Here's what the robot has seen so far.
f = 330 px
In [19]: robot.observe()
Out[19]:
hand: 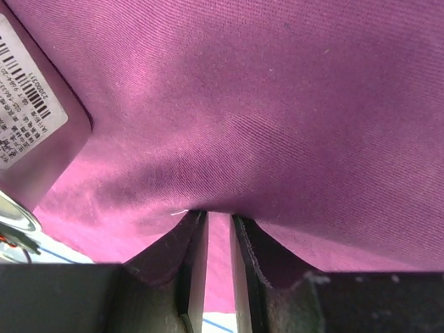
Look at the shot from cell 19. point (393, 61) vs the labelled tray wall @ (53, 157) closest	point (393, 61)
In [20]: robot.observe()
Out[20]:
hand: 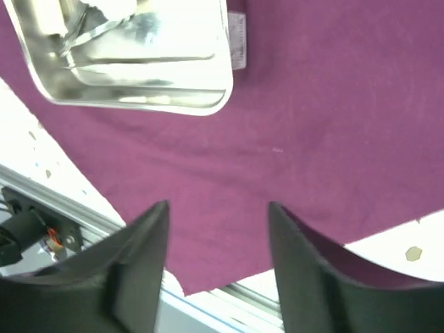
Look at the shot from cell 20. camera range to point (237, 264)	39.5 cm
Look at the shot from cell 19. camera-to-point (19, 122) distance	11.3 cm
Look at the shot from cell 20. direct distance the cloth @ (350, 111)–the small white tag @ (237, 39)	10.0 cm
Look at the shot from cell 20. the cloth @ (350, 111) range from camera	24.9 cm
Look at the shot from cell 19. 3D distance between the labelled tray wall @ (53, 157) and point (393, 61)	11.6 cm
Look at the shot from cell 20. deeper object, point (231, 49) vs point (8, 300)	point (231, 49)
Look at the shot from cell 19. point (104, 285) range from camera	3.3 cm
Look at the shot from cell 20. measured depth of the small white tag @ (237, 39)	24.6 cm
